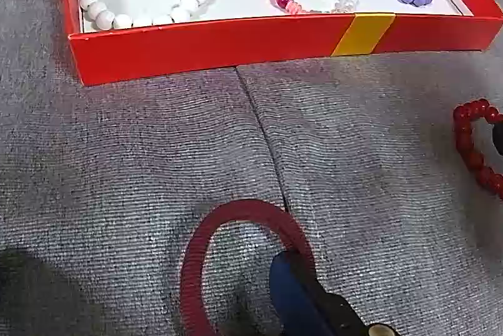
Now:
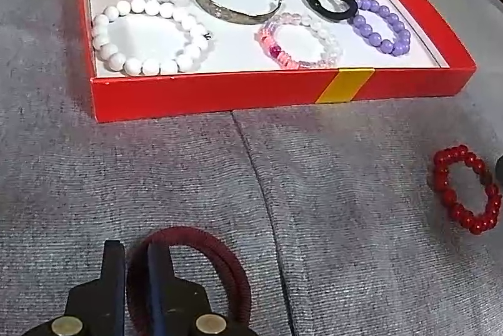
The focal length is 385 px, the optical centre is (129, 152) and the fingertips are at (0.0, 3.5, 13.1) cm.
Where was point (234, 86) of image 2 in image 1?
[234, 34]
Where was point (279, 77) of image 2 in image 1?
[285, 23]
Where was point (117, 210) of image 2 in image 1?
[98, 182]
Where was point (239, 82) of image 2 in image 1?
[239, 29]
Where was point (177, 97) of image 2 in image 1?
[169, 51]
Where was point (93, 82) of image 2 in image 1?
[72, 38]
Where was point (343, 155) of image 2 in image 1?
[365, 113]
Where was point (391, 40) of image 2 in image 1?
out of view
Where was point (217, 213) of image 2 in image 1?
[218, 182]
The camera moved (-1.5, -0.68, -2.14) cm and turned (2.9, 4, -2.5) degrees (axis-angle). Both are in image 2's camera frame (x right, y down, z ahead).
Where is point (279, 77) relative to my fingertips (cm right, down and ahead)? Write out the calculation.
Same point in image 1: (285, 23)
Lens distortion: too large to triangulate
Depth by eye ~ 17.1 cm
Right of the camera ~ 7.1 cm
Down from the camera ~ -3.5 cm
From the fingertips = (right, down, depth) - fingertips = (7.1, -3.5, 17.1) - (0.0, 3.5, 13.1) = (7.1, -7.0, 4.0) cm
Between the fingers? no
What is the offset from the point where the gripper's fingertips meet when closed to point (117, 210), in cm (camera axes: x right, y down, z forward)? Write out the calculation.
Same point in image 1: (98, 182)
Lens distortion: small
Without the rotation = (98, 182) rotated by (-2.9, -4, 2.5) degrees = (69, 200)
Shift in x = 69 - 117 = -48 px
Pixels from centre = 69 - 129 = -60 px
Depth = (focal length * move right - pixels from centre * move ahead) / shift = (385 * (-1.5) - (-60) * (-2.14)) / (-48) = (-577.5 - 128.4) / (-48) = -705.9 / (-48) = 14.7 cm
Right of the camera = (x - centre x) * depth / focal length = (117 - 129) * 14.7 / 385 = -0.5 cm
Down from the camera = (y - centre y) * depth / focal length = (210 - 152) * 14.7 / 385 = 2.2 cm
From the fingertips = (right, down, depth) - fingertips = (-0.5, 2.2, 14.7) - (0.0, 3.5, 13.1) = (-0.5, -1.3, 1.6) cm
Between the fingers? no
